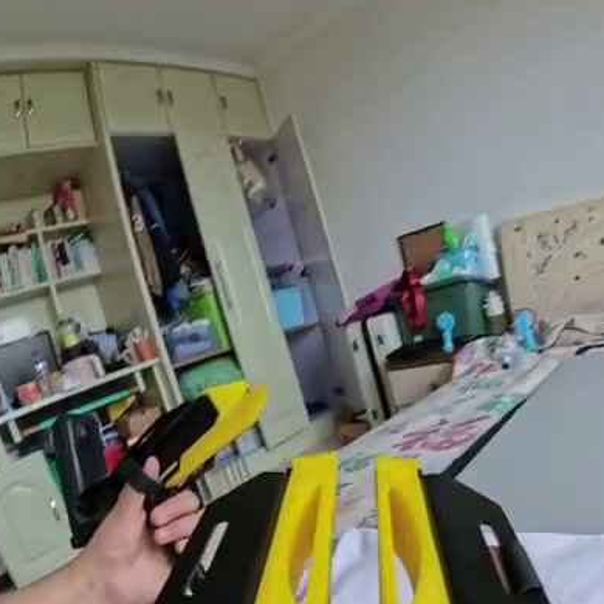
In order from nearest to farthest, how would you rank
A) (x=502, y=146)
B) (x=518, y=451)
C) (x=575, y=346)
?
1. (x=518, y=451)
2. (x=575, y=346)
3. (x=502, y=146)

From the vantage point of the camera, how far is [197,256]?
4.806 meters

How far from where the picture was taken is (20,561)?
2.794 metres

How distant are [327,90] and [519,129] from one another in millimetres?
2274

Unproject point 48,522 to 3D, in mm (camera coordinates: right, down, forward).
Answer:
(-2187, 1617, 3058)

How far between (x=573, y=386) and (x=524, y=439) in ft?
2.090

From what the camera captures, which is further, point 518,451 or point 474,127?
point 474,127

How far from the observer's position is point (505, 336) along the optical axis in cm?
308.1

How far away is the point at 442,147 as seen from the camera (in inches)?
163.36

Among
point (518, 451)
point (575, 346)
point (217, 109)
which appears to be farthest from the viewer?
point (217, 109)

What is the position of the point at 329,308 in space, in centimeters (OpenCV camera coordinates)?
(30.9, 7.3, 523.1)

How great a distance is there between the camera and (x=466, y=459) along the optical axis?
1.087 m

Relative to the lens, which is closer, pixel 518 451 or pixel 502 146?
pixel 518 451

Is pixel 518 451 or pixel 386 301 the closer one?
pixel 518 451

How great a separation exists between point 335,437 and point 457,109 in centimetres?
360.2

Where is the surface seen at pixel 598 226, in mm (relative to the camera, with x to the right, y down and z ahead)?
(2290, -782, 3150)

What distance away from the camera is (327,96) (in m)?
5.054

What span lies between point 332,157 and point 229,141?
1.186 m

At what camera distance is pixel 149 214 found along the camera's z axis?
14.783 ft

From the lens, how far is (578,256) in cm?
328.6

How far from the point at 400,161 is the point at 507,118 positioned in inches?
45.43

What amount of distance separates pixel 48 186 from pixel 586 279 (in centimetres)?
531.0

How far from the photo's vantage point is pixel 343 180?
501.6cm
